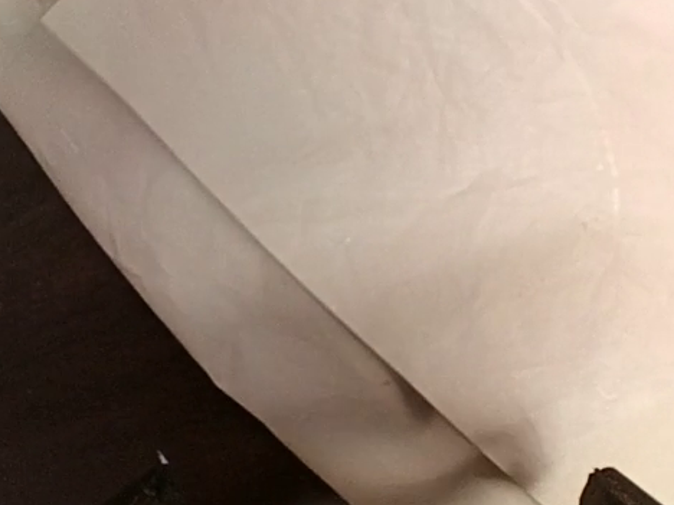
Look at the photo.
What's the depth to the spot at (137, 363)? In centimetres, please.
12.9 cm
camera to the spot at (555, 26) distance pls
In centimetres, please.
11.1 cm
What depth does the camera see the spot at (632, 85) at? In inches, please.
4.4 in
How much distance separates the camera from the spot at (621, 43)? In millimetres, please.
110 mm
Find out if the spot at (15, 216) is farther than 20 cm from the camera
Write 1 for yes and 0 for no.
0
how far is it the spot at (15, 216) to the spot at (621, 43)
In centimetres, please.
18.6 cm
